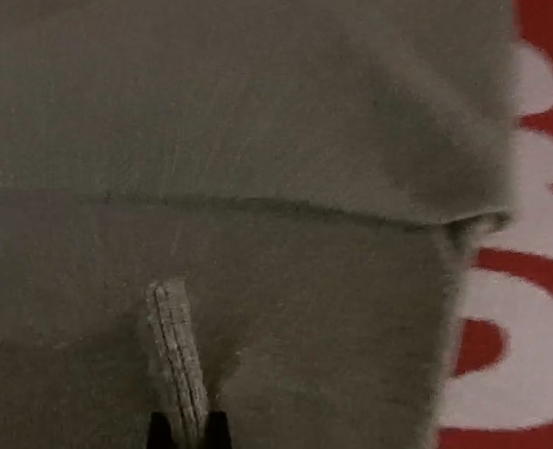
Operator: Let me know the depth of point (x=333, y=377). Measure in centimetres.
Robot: 14.1 cm.
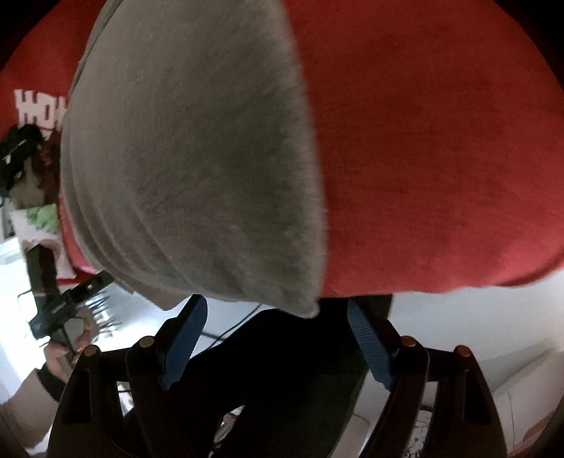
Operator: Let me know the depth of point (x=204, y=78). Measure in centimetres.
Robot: 4.6 cm.
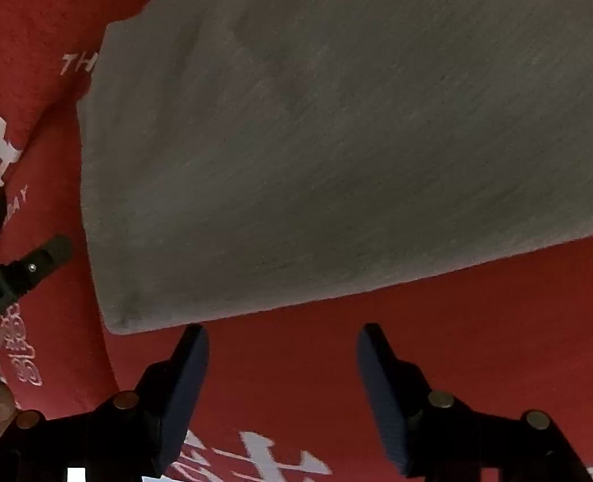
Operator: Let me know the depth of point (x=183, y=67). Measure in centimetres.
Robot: 19.3 cm.
